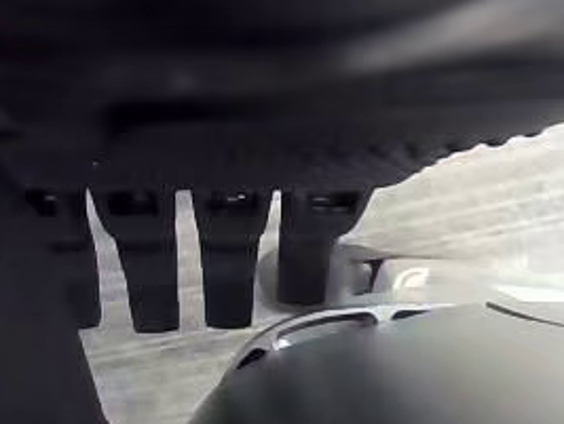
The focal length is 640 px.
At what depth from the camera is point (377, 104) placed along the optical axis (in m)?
0.065

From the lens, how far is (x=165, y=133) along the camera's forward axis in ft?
0.210

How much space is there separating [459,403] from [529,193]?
558mm

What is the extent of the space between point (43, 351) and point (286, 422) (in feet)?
0.127

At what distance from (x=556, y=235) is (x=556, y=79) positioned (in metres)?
0.572

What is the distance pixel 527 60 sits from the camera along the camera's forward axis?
0.210 feet

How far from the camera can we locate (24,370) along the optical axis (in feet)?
0.188

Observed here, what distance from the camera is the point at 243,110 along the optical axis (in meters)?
0.062

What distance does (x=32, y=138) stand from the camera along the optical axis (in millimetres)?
61

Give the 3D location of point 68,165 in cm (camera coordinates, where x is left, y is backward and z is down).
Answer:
(2.3, -6.7, -0.5)

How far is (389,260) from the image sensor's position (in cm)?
60.5

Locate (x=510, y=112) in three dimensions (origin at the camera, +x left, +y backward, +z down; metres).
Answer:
(-0.025, -0.073, -0.011)

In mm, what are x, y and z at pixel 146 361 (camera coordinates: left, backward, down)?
(143, -651, 158)

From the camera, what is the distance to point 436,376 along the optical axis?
0.091 metres

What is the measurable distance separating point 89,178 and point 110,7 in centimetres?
2.5

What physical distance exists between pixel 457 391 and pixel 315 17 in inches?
2.19

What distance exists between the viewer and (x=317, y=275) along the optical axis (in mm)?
135
